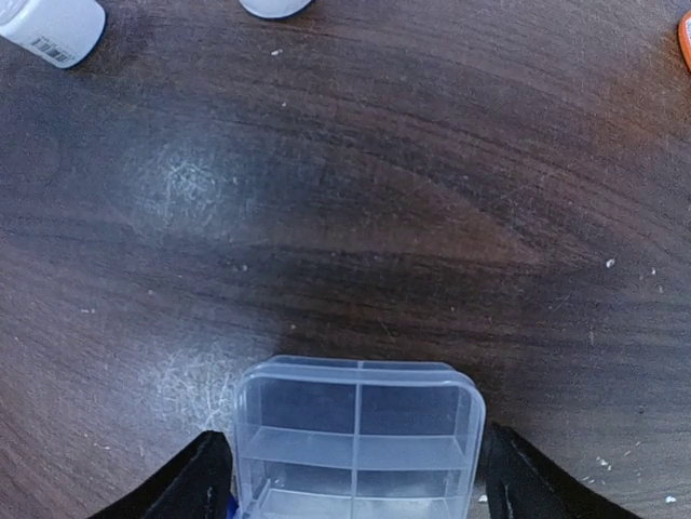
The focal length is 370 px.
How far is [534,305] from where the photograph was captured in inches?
4.01

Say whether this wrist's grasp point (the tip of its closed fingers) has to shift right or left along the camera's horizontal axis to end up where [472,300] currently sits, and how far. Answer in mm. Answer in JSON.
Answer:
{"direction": "right", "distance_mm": 34}

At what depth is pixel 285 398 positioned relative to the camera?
101 mm

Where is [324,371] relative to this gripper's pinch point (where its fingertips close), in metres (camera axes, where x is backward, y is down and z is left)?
(-0.005, -0.023, 0.009)

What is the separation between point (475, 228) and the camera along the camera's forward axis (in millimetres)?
103

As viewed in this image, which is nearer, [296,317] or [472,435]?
[472,435]

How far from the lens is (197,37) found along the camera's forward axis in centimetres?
10.8

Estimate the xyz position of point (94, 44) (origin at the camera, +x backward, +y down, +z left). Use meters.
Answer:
(-0.110, -0.089, 0.108)

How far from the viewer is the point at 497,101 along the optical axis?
103 millimetres

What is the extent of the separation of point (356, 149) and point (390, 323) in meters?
0.052

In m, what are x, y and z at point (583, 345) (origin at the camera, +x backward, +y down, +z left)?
(-0.101, 0.029, -0.076)

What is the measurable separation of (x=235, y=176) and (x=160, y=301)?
4.8 cm

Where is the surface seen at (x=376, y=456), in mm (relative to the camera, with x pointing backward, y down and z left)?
(-88, 54, -7)

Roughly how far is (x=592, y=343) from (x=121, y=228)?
164 millimetres

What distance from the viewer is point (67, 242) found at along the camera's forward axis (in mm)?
111

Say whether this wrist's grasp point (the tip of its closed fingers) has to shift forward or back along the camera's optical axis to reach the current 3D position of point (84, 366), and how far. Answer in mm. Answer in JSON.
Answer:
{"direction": "forward", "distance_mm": 19}

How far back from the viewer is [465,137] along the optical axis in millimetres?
103

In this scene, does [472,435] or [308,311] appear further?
[308,311]

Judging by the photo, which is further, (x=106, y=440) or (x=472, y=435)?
(x=106, y=440)

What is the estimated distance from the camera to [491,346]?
103mm

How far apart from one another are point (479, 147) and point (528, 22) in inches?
2.22

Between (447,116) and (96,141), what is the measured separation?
0.413ft

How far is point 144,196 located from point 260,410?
79 mm

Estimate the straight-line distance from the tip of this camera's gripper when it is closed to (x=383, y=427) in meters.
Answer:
0.011

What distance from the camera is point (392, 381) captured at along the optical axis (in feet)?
0.298
